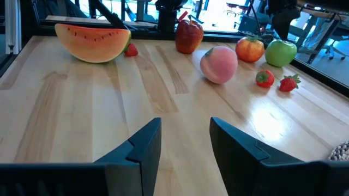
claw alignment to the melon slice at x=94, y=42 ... Left by 6.7 inches and up by 1.3 inches.
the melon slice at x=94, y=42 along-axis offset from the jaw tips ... 10.8 inches.
